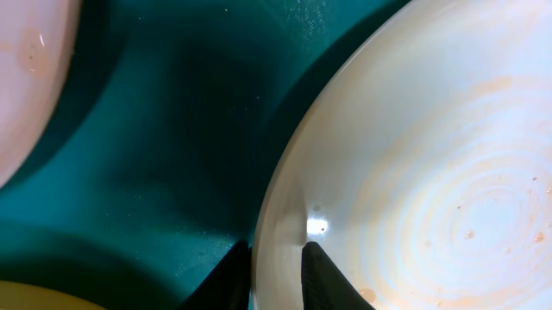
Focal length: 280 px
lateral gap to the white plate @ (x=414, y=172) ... 2.0 inches right
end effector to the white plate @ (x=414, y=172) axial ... 0.7 inches
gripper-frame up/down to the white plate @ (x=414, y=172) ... 0.9 inches up
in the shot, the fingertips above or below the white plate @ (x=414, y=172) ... below
